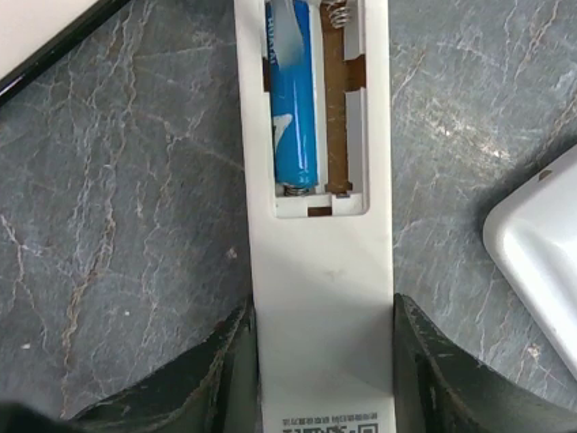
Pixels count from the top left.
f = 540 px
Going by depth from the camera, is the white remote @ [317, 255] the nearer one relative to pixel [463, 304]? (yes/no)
yes

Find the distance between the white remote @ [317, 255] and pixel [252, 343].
0.026 meters

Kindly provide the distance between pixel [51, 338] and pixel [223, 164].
0.069 meters

